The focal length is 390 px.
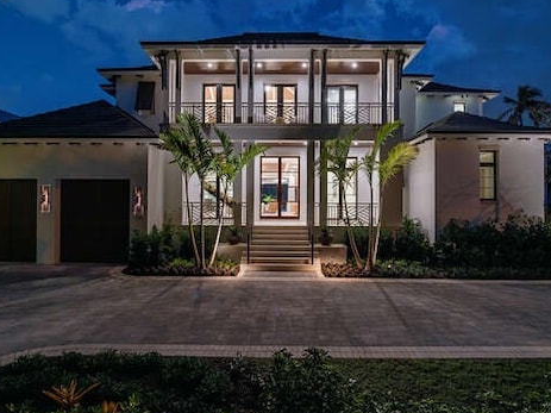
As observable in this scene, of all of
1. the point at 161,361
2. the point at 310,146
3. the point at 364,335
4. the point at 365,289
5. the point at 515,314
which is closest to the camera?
the point at 161,361

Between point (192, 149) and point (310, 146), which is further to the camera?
point (310, 146)

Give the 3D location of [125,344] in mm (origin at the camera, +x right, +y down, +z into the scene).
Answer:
(-2243, 2056, 5866)

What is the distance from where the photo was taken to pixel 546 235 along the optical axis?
11.9 meters

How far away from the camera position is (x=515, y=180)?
43.9 ft

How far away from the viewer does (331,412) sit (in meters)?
2.94

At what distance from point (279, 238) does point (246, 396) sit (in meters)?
9.77

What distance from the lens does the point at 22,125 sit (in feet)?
45.1

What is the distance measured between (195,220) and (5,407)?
11361 mm

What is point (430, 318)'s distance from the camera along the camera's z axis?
737 cm

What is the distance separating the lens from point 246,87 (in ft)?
52.5

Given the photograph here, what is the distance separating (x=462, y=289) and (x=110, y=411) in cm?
900

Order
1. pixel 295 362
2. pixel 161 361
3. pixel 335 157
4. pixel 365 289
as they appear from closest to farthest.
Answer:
pixel 295 362
pixel 161 361
pixel 365 289
pixel 335 157

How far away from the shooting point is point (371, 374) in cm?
476

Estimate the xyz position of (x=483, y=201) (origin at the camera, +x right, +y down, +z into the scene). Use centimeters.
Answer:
(711, -18, 1339)

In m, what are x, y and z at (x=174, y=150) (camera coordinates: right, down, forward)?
(-2.97, -1.65, 11.40)

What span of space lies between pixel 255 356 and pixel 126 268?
7.89 metres

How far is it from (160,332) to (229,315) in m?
1.44

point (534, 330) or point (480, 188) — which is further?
point (480, 188)

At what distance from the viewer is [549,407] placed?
3.07 m

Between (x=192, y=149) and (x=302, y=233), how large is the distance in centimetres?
510

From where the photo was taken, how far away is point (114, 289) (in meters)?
9.71
